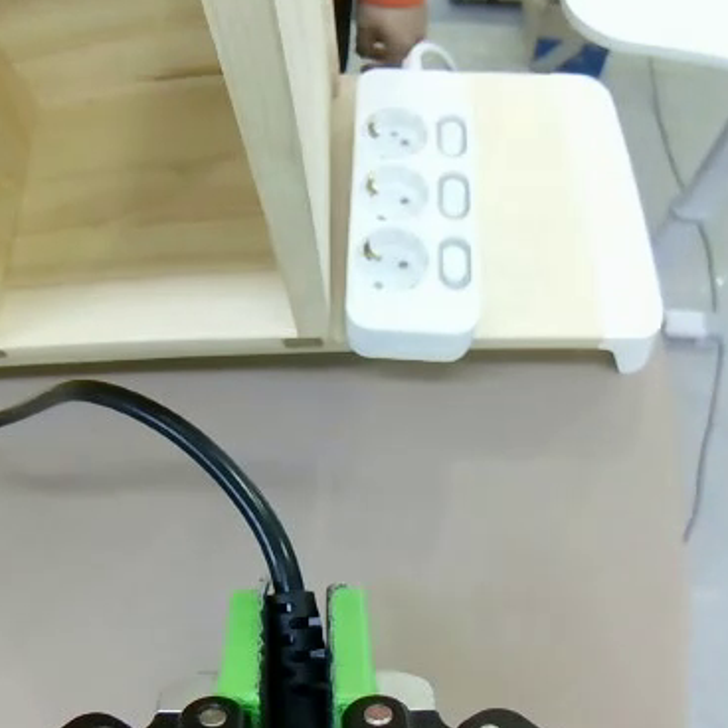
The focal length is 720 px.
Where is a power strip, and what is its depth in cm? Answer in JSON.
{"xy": [414, 299], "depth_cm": 35.2}
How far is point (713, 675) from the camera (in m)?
1.136
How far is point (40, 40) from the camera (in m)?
0.367
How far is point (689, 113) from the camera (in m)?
1.439
